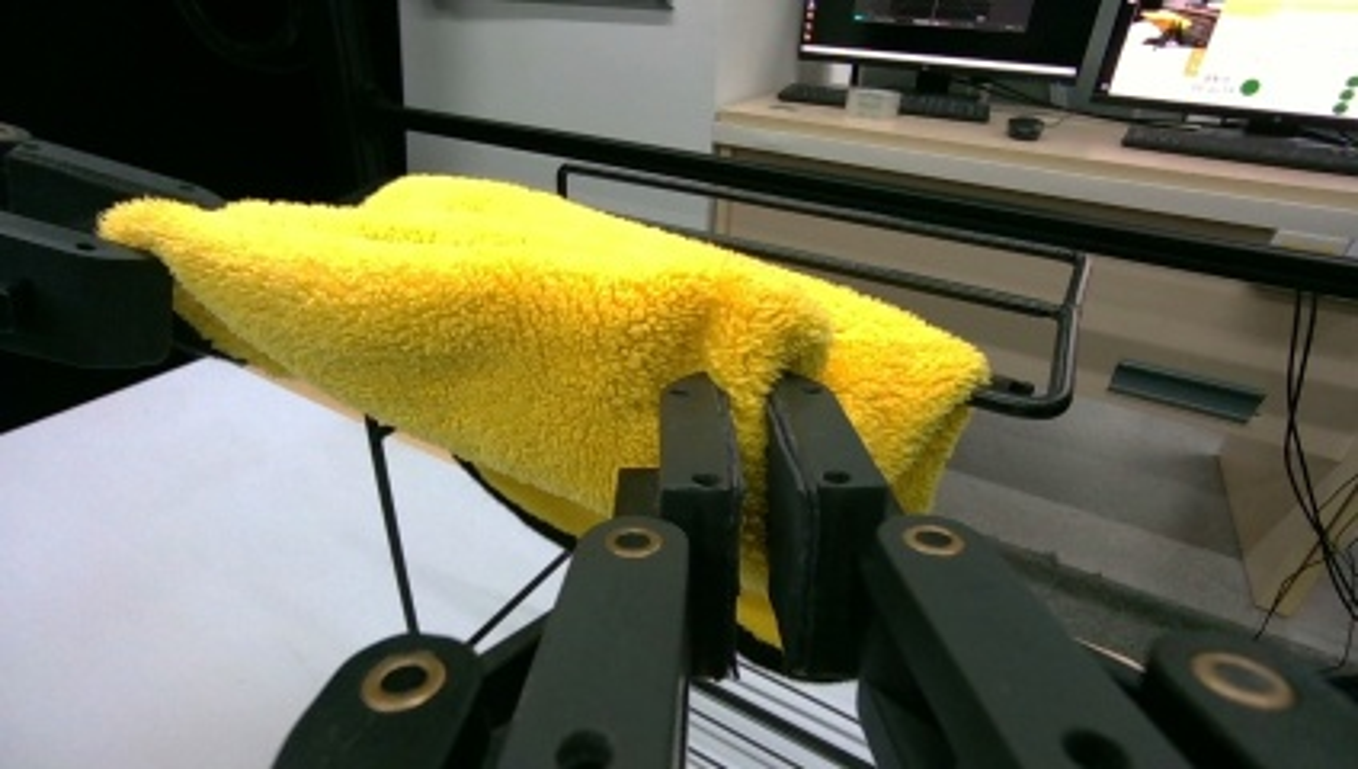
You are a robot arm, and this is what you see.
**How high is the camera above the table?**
32.7 cm

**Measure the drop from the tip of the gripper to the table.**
26.6 cm

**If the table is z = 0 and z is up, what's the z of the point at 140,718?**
0.0 cm

